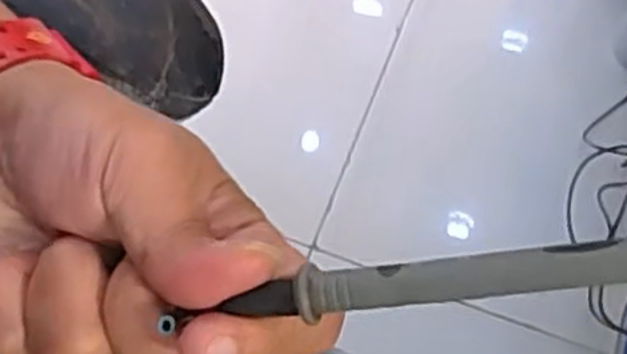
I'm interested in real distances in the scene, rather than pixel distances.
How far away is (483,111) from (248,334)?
101.7cm

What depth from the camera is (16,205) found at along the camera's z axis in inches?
10.43

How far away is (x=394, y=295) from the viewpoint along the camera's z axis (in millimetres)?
207

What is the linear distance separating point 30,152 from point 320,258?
2.740 ft

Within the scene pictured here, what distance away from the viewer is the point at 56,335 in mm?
229

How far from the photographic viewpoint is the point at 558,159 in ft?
3.700

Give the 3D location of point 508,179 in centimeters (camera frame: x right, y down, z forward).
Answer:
(25.7, 0.3, 114.1)

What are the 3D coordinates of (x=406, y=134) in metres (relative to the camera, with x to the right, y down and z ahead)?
(0.129, -0.059, 1.204)

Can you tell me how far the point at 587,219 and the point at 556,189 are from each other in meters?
0.054

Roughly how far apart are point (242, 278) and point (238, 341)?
15 mm

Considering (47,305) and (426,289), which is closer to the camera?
(426,289)

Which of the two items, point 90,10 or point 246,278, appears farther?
point 90,10

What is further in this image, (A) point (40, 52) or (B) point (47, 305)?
(A) point (40, 52)

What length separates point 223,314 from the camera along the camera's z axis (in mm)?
214

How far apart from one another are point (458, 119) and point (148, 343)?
3.294 feet

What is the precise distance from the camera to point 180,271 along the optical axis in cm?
21.6

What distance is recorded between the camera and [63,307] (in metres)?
0.230

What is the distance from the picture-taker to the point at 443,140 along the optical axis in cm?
118.4

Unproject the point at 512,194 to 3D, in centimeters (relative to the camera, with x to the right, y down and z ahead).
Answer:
(26.1, 2.3, 113.8)

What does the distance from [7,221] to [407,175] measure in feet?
3.077

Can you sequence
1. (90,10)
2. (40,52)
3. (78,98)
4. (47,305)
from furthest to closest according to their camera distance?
(90,10)
(40,52)
(78,98)
(47,305)

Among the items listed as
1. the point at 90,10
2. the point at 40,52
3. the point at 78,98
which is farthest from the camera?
the point at 90,10

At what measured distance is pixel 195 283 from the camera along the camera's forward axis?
215mm
